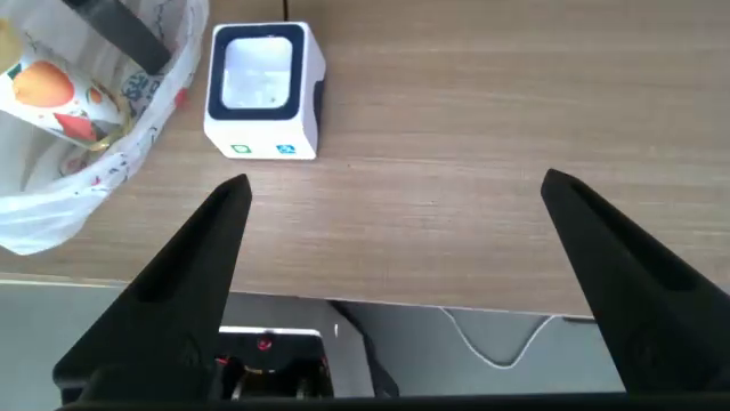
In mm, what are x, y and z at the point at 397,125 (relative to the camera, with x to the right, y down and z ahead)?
(33, -79, 377)

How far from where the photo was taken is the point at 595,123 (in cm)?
35.8

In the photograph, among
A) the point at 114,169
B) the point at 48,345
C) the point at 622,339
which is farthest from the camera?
the point at 48,345

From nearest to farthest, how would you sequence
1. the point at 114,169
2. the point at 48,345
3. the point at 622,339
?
the point at 622,339
the point at 114,169
the point at 48,345

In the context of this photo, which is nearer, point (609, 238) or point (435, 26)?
point (609, 238)

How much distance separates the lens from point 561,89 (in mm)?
370

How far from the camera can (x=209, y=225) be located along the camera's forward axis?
0.306 feet

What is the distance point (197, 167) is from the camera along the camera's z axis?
386 mm

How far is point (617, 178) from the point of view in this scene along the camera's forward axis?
1.123 ft

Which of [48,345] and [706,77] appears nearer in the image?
[706,77]

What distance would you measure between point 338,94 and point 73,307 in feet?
3.89

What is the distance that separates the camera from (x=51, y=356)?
3.516ft

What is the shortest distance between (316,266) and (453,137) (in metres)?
0.18

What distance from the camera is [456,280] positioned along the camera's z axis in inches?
13.07

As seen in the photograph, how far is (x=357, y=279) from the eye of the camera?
13.39 inches

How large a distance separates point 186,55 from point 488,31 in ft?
1.04

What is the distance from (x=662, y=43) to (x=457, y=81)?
0.21m

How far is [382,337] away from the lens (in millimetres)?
1014

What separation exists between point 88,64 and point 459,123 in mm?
427

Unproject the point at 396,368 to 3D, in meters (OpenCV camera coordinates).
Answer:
(0.086, 0.449, 1.011)

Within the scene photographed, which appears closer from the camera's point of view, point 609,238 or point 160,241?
point 609,238

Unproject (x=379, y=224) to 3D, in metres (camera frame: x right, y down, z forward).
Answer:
(0.014, 0.020, 0.352)

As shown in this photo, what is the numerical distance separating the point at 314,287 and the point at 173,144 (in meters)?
0.22
